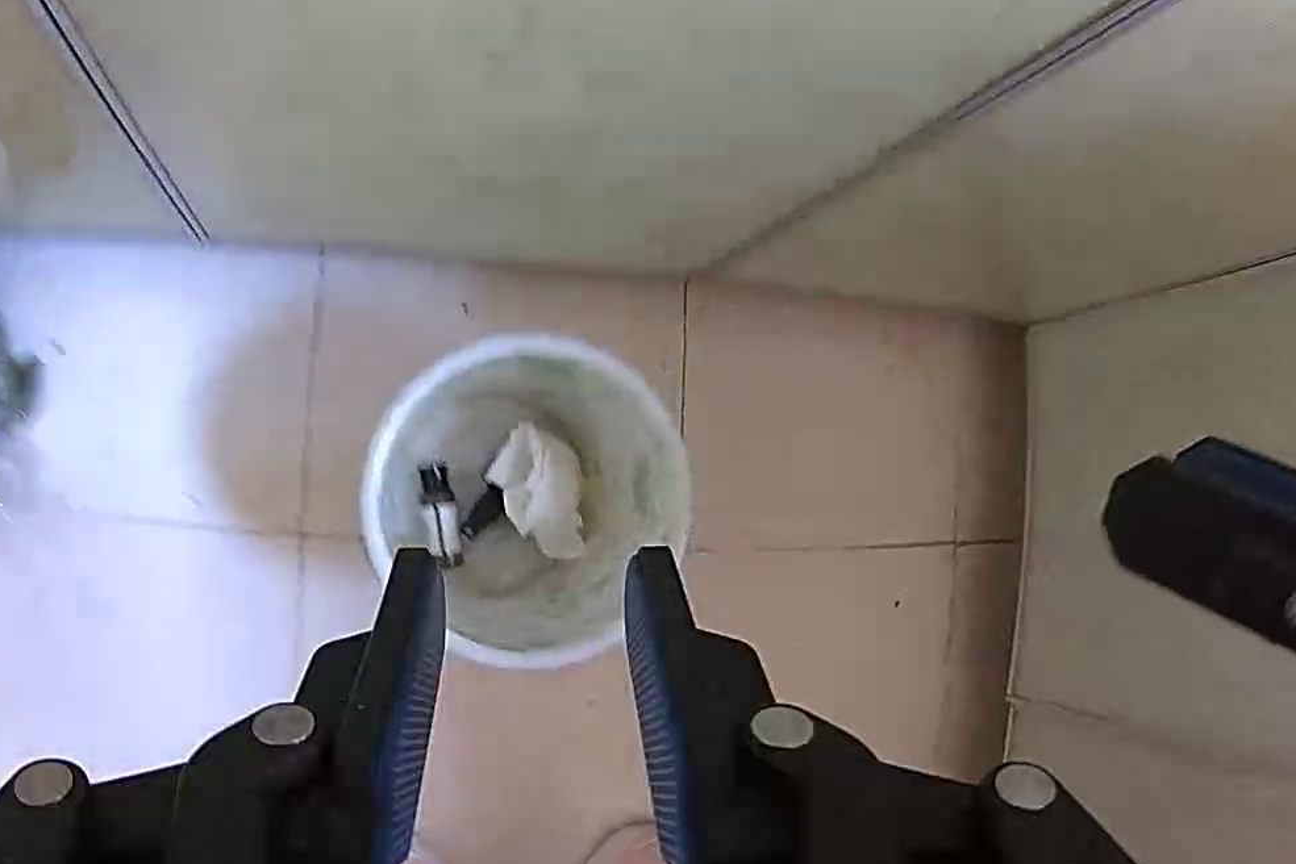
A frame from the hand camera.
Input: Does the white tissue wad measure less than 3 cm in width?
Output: nope
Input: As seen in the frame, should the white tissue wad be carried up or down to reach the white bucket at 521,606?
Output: down
